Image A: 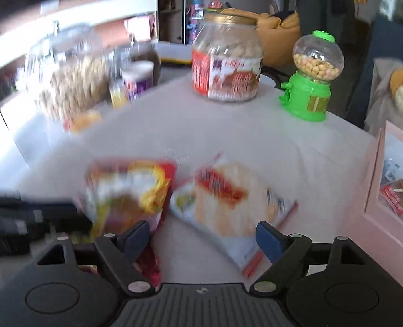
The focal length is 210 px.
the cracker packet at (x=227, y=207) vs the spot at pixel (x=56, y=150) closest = cracker packet at (x=227, y=207)
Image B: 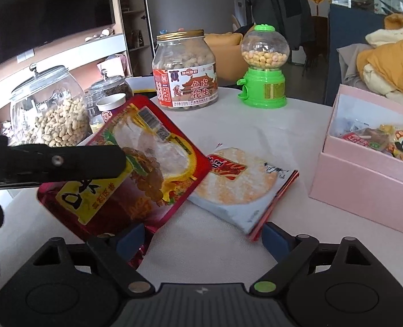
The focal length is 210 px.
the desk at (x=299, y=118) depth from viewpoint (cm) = 31.2
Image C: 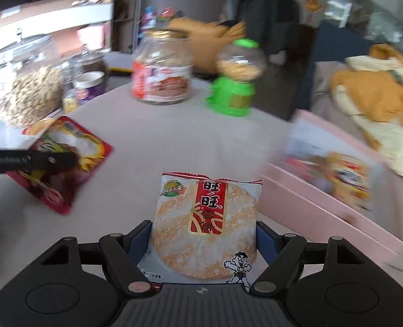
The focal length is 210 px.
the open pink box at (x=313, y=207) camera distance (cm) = 19.7
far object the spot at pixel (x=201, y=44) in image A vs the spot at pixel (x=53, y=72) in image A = spot at pixel (x=53, y=72) in image A
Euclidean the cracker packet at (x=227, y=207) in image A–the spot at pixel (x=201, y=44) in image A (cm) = 25.9
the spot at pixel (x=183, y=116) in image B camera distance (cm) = 35.0
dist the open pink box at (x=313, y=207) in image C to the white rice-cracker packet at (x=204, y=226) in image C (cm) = 14.6
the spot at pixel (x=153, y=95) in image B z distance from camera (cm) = 84.2
